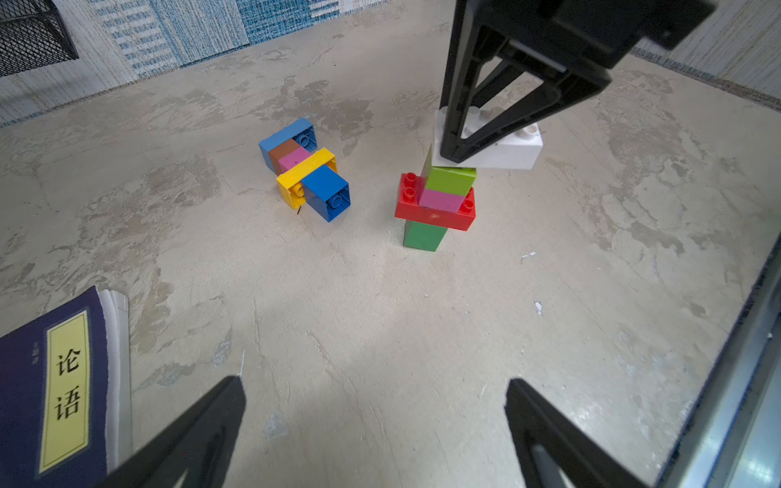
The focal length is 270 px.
Input: Check which is nearer my gripper tips — the green brick located at [424, 236] or the book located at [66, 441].
Output: green brick
